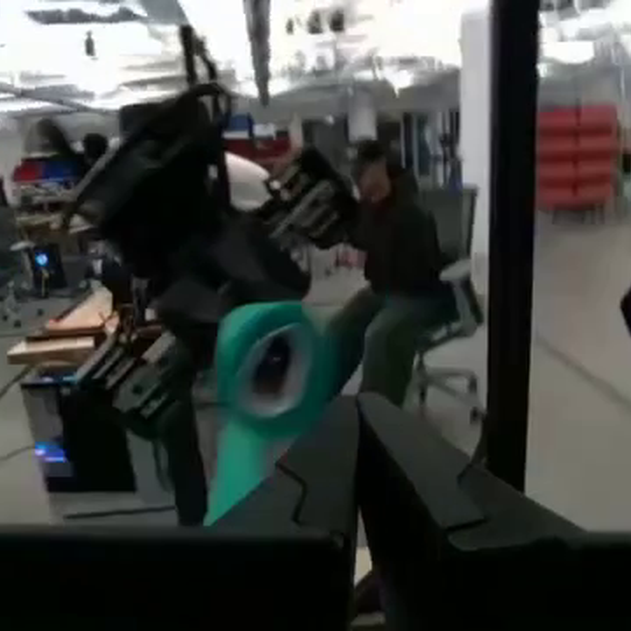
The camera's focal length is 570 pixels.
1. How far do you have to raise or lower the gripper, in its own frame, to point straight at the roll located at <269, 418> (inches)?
It's 2.4 in down in the gripper's frame.
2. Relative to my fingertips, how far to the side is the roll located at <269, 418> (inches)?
Looks like 1.0 in to the left.
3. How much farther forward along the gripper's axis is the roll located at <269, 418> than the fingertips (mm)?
107 mm along the approach axis.
